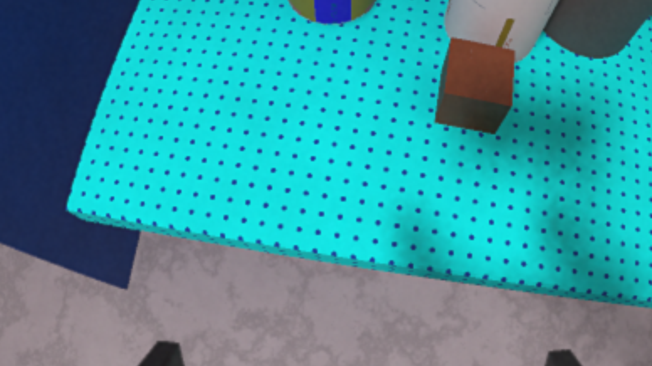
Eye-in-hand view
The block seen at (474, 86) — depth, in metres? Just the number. 0.289
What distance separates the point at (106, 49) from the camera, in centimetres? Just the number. 76.7
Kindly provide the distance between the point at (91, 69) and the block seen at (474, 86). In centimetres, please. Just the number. 63.8
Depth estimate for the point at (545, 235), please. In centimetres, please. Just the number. 29.9
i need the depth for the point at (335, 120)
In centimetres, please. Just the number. 33.0
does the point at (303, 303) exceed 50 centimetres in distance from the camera yes
